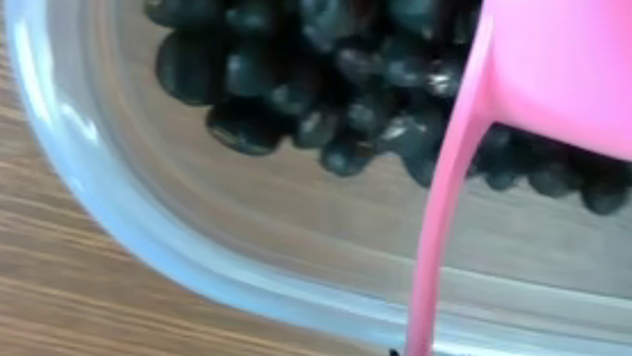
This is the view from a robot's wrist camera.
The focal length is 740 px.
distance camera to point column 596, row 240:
19.1 cm
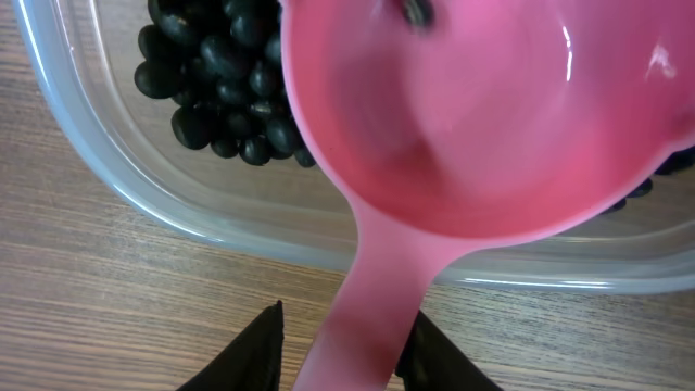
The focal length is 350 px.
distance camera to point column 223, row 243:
16.9 cm
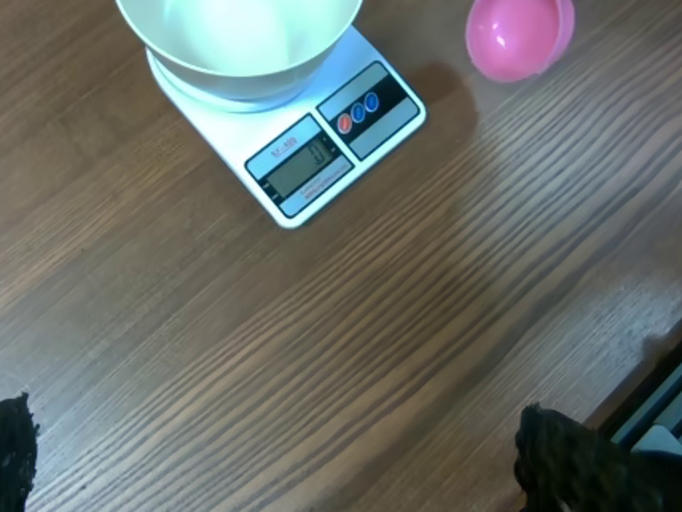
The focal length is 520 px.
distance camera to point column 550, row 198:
43.8 cm
